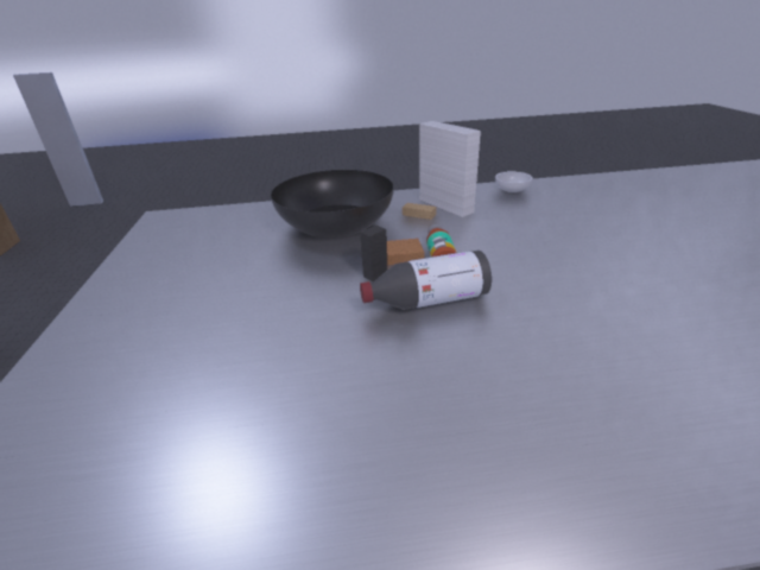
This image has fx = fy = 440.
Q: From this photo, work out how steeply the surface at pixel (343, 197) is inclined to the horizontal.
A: 44°
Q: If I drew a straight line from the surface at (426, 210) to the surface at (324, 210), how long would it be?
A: 23 cm
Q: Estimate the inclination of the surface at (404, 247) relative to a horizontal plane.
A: 1°
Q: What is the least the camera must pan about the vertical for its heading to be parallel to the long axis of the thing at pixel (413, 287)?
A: 77°
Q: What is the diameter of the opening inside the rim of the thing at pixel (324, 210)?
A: 25 cm
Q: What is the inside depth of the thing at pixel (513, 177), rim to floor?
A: 3 cm
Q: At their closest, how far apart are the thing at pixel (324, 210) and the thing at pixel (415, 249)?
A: 5 cm
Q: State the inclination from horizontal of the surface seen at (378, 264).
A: 90°
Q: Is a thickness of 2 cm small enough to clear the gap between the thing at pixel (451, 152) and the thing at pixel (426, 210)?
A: yes
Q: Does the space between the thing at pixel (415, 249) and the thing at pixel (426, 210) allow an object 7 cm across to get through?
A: yes
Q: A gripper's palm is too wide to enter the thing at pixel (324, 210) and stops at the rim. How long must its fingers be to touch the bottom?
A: 7 cm
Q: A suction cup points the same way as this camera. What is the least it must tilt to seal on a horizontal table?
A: 58°
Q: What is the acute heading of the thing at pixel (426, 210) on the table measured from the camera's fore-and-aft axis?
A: 62°
